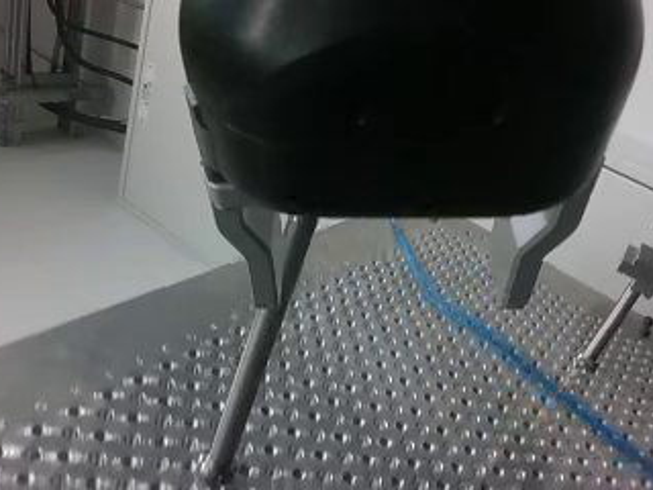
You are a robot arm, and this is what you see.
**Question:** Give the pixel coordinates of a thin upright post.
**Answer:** (x=241, y=399)

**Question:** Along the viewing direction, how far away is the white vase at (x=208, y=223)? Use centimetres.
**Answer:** No white vase visible

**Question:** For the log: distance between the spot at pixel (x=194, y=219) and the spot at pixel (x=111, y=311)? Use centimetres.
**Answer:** 127.1

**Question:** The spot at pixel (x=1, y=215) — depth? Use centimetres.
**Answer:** 156.8

